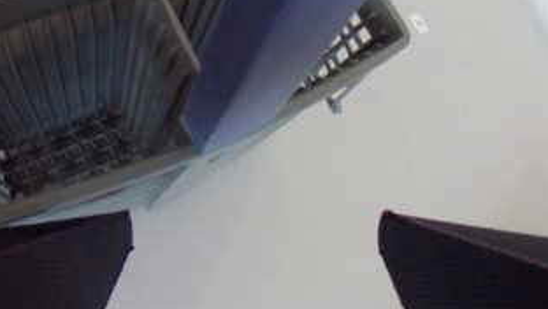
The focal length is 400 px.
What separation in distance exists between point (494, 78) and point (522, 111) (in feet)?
0.165

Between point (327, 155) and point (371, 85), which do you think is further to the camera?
point (371, 85)

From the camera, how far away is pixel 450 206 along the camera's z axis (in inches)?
10.80

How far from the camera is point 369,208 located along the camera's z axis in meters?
0.246

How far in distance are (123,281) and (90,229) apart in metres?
0.117

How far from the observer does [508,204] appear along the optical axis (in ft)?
0.998

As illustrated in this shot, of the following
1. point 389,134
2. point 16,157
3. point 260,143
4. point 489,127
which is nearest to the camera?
point 16,157

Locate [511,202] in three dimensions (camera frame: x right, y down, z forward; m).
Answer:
(0.210, 0.047, 0.307)

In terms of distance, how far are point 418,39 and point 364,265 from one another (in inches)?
7.58

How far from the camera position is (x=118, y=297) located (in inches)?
6.92

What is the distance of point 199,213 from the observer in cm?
20.3

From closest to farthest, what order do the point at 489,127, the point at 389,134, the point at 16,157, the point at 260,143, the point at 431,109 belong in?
the point at 16,157 < the point at 260,143 < the point at 389,134 < the point at 431,109 < the point at 489,127

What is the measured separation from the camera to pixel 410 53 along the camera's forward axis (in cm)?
30.0

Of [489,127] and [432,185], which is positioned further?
[489,127]

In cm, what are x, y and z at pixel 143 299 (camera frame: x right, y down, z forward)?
(-6.3, 7.2, 18.0)

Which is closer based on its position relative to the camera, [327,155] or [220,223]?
[220,223]

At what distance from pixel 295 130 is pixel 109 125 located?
0.354 feet

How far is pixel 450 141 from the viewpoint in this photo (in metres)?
0.292

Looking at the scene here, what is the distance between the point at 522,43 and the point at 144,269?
45.5 cm

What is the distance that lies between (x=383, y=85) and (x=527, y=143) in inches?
7.46

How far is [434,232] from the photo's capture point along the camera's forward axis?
3.05 inches

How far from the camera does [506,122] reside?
0.333 meters

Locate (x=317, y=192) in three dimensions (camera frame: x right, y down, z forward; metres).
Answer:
(0.025, 0.022, 0.234)
